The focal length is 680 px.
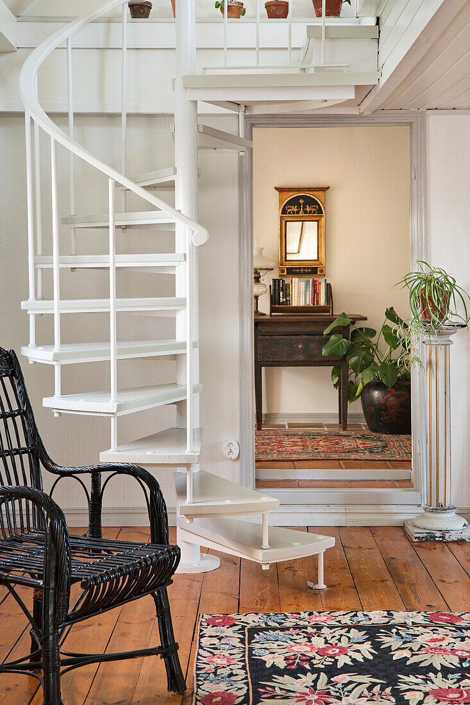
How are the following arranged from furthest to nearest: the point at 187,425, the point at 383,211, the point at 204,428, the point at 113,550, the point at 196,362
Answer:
the point at 383,211
the point at 204,428
the point at 196,362
the point at 187,425
the point at 113,550

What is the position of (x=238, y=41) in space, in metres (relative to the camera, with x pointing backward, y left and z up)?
(-4.03, -0.02, 1.84)

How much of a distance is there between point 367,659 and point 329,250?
4729 mm

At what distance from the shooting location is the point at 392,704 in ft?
7.20

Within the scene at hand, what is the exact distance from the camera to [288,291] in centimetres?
663

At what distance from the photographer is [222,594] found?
3.16 metres

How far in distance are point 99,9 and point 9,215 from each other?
128 cm

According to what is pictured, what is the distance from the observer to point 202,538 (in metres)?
3.36

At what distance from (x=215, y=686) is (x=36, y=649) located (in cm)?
67

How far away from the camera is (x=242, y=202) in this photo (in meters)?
4.11

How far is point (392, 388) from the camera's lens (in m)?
5.77

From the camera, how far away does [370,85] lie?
3.50 m

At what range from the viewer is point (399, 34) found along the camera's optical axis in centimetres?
305

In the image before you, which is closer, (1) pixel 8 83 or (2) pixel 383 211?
(1) pixel 8 83

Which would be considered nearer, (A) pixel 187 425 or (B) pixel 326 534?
(A) pixel 187 425

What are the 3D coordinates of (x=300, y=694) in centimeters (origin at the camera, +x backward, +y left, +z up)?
(-227, -22, -114)

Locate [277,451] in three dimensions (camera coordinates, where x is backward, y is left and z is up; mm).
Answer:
(-5652, -356, -821)

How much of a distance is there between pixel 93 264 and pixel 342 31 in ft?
5.80

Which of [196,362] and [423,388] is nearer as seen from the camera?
[196,362]

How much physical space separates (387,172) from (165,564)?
5.28 meters

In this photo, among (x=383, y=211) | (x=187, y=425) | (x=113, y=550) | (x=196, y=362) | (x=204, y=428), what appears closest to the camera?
(x=113, y=550)

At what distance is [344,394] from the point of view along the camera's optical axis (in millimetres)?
6168

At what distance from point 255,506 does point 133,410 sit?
0.67 meters
